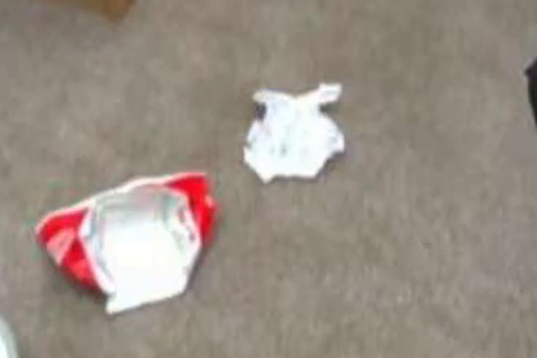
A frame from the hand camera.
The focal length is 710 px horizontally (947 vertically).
[request] What would the crushed red can measure tip to tip? Give it in cm.
[reply] 13.5
